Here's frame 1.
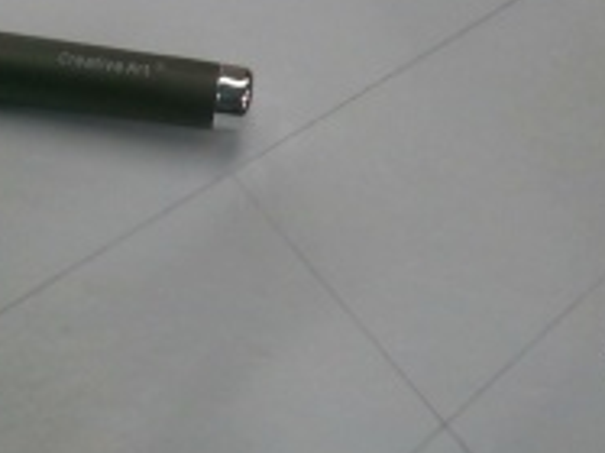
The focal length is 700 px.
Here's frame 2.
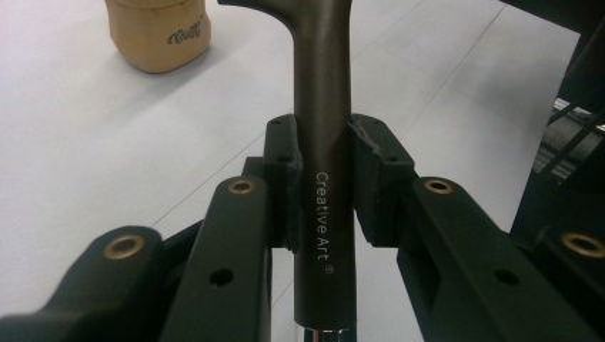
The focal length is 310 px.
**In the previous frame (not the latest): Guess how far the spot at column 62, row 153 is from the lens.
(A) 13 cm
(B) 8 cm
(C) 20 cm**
(C) 20 cm

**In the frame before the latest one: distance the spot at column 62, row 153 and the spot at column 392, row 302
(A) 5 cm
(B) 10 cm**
(B) 10 cm

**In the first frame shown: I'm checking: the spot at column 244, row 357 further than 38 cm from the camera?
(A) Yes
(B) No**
(B) No

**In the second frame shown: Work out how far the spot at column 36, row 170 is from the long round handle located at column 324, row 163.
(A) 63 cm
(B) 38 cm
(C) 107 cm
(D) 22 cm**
(D) 22 cm

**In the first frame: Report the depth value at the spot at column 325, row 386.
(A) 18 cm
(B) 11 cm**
(A) 18 cm

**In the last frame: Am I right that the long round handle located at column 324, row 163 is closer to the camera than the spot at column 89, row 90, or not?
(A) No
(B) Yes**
(B) Yes

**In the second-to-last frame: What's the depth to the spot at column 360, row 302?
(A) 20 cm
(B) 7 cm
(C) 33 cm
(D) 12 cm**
(A) 20 cm

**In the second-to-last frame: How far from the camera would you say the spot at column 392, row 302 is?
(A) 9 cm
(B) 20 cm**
(B) 20 cm

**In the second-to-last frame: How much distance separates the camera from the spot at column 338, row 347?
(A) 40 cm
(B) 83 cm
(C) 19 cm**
(C) 19 cm

